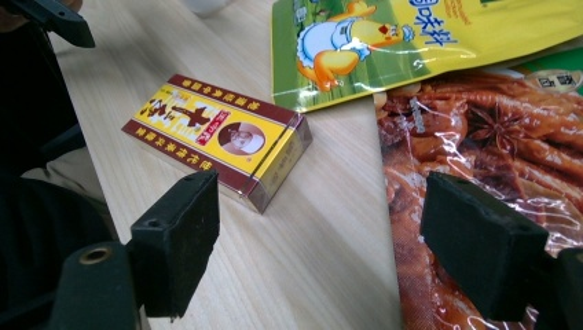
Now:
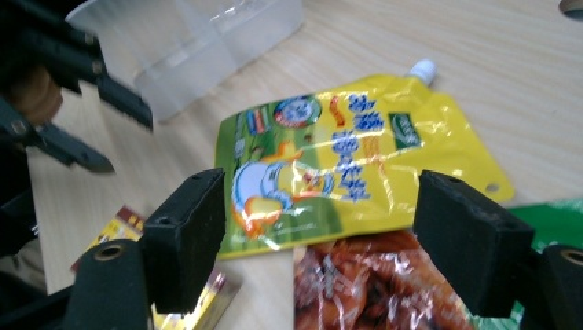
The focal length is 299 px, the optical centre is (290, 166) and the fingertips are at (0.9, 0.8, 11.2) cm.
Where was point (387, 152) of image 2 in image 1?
[470, 5]
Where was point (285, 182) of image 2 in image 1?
[359, 34]
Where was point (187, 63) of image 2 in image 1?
out of view
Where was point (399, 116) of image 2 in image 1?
out of view
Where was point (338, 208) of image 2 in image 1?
[422, 53]
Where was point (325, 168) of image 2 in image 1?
[402, 20]
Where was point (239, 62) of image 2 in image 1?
out of view
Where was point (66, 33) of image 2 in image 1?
out of view
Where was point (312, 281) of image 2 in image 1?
[399, 122]
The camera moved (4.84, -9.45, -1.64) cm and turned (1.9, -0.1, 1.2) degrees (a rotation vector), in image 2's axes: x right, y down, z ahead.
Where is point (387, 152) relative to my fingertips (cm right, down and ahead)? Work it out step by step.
In image 1: (470, 5)
Lens distortion: small
Without the rotation = (470, 5) rotated by (-1.9, 0.1, -1.2) degrees = (464, 14)
Shift in y = 14 - 152 = -138 px
Pixels from centre = 14 - 166 = -152 px
Depth = (focal length * move down - pixels from centre * move ahead) / shift = (299 * (-9.45) - (-152) * (-1.64)) / (-138) = (-2825.55 - 249.28) / (-138) = -3074.83 / (-138) = 22.3 cm
Right of the camera = (x - centre x) * depth / focal length = (387 - 290) * 22.3 / 299 = 7.2 cm
Down from the camera = (y - centre y) * depth / focal length = (152 - 166) * 22.3 / 299 = -1.0 cm
From the fingertips = (right, down, depth) - fingertips = (7.2, -1.0, 22.3) - (0.9, 0.8, 11.2) = (6.3, -1.8, 11.1) cm
Between the fingers? no
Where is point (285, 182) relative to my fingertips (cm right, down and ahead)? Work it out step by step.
In image 1: (359, 34)
Lens distortion: small
Without the rotation = (359, 34) rotated by (-1.9, 0.1, -1.2) degrees = (356, 44)
Shift in y = 44 - 182 = -138 px
Pixels from centre = 44 - 166 = -122 px
Depth = (focal length * move down - pixels from centre * move ahead) / shift = (299 * (-9.45) - (-122) * (-1.64)) / (-138) = (-2825.55 - 200.08) / (-138) = -3025.63 / (-138) = 21.9 cm
Right of the camera = (x - centre x) * depth / focal length = (285 - 290) * 21.9 / 299 = -0.4 cm
Down from the camera = (y - centre y) * depth / focal length = (182 - 166) * 21.9 / 299 = 1.2 cm
From the fingertips = (right, down, depth) - fingertips = (-0.4, 1.2, 21.9) - (0.9, 0.8, 11.2) = (-1.3, 0.4, 10.7) cm
Between the fingers? no
